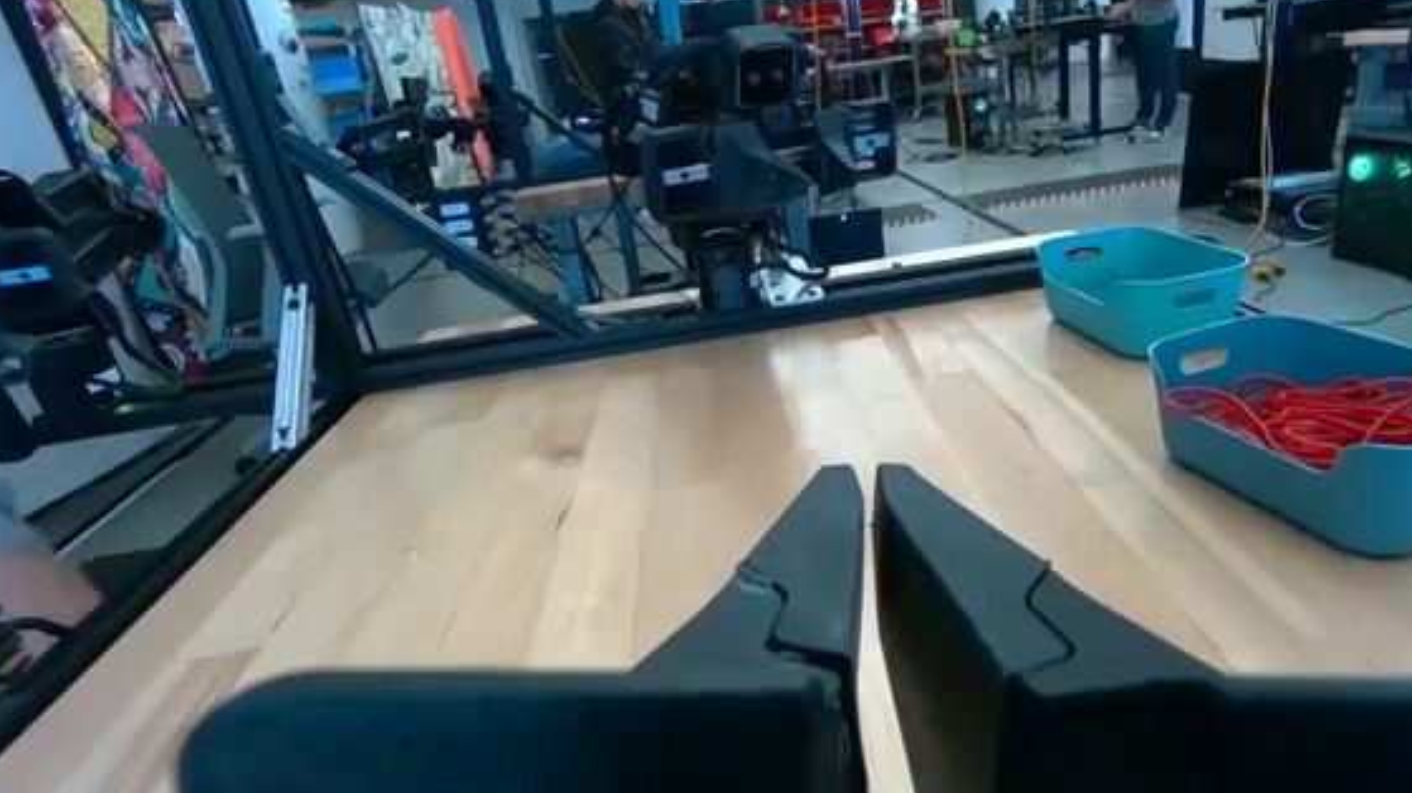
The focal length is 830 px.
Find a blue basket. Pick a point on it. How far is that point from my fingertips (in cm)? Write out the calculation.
Where the fingertips would meet: at (858, 520), depth ≈ 10.9 cm
Blue basket: at (1165, 301), depth ≈ 56.2 cm
Ahead = object depth - fingertip depth = 56.2 - 10.9 = 45.3 cm
Right of the fingertips ≈ 25.5 cm
Down from the fingertips ≈ -7.2 cm
Straight-line distance = √(ahead² + right² + down²) = √(45.3² + 25.5² + (-7.2)²) = 52.5 cm
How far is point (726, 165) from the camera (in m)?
0.553
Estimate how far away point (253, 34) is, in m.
0.660
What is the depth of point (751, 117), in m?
0.574
